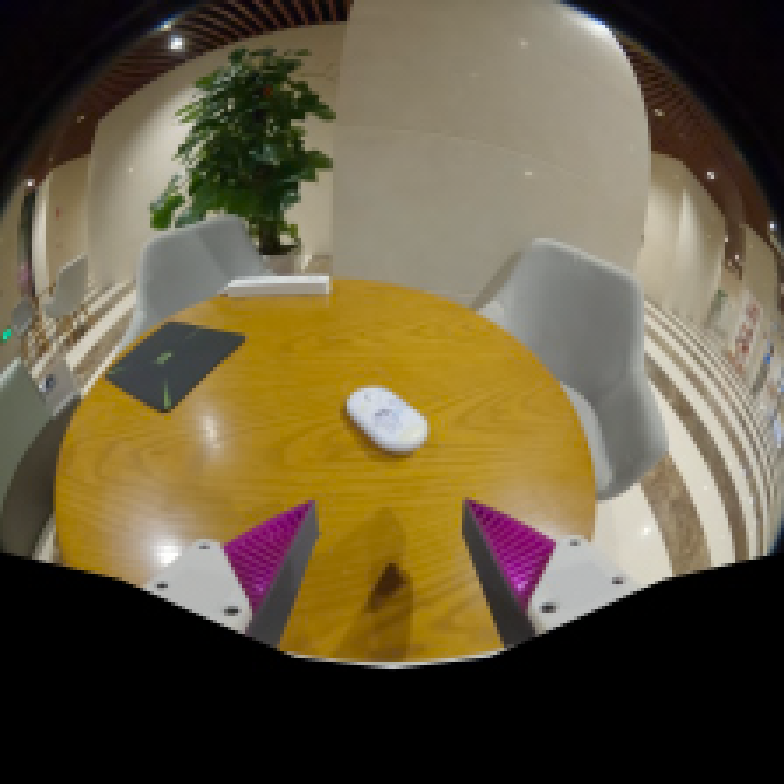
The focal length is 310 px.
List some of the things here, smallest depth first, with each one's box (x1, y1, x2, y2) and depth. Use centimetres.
- white computer mouse: [346, 388, 427, 455]; 31.3 cm
- black mouse pad: [105, 322, 245, 413]; 41.3 cm
- white rectangular box: [224, 276, 329, 298]; 58.4 cm
- gray chair: [480, 238, 668, 500]; 90.0 cm
- gray chair: [119, 214, 270, 350]; 92.3 cm

